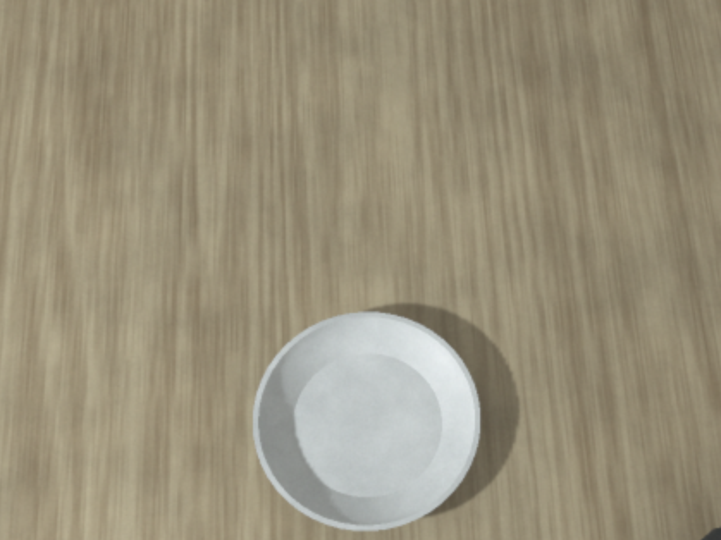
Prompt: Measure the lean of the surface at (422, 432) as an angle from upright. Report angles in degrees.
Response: 90°.

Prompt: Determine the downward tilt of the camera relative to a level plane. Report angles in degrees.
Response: 65°.

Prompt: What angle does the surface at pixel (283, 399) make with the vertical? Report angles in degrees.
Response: 59°.

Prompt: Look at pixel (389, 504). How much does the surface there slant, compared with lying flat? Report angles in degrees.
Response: 31°.

